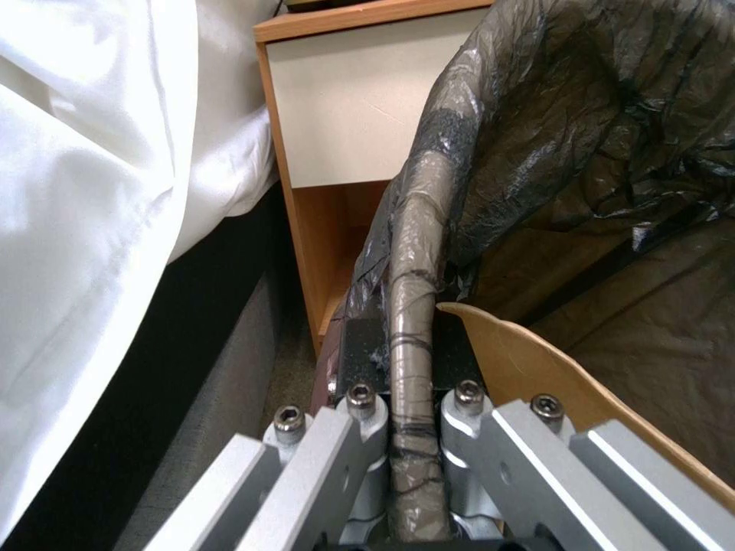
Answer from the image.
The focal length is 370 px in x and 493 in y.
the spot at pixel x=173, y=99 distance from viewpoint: 220 mm
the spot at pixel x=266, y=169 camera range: 506 mm
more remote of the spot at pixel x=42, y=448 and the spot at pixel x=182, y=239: The spot at pixel x=182, y=239
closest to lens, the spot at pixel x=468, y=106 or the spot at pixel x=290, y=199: The spot at pixel x=468, y=106
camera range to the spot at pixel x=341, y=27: 440 mm
